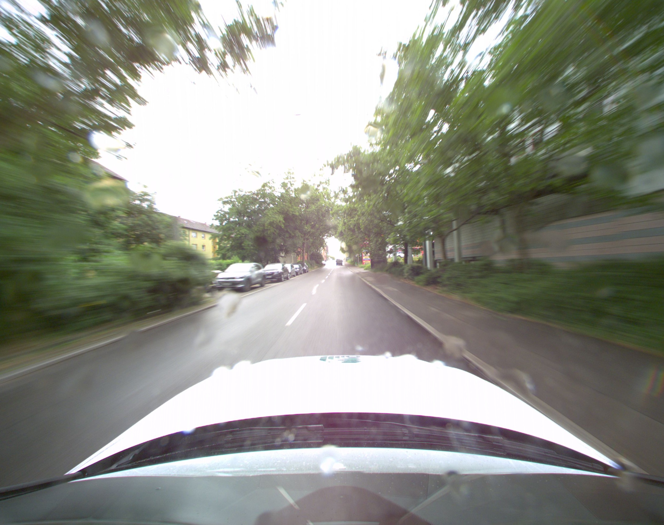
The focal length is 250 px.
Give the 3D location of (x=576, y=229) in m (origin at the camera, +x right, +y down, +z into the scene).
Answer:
(10.58, -1.37, 10.94)

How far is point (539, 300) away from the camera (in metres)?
5.41

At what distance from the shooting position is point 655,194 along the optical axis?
6.70 m

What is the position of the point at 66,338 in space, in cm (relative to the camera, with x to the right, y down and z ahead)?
(-510, 145, 470)

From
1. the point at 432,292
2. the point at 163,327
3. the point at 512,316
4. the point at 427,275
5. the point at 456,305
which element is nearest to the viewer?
the point at 512,316

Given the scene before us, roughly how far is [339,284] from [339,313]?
9486 mm

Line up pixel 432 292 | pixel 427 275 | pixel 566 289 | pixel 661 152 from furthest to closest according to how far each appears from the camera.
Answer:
pixel 427 275 → pixel 432 292 → pixel 566 289 → pixel 661 152

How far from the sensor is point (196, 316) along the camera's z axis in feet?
24.4

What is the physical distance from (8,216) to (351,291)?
1092cm

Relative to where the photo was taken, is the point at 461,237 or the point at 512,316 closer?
the point at 512,316

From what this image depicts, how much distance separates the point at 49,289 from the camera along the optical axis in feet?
14.2

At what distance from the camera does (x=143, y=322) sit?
245 inches

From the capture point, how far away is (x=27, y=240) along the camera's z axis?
12.1 ft

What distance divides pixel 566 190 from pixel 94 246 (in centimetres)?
1185

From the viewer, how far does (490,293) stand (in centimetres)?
686

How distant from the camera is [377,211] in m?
17.9

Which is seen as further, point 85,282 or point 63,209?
point 63,209

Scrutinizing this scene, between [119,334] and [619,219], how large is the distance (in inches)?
605

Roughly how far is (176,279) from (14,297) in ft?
10.5

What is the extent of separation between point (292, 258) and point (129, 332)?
182 ft

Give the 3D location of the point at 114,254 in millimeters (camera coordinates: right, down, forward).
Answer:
(-6853, -195, 7678)

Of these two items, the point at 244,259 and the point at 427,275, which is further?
the point at 244,259

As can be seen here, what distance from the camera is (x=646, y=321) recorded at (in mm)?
3715
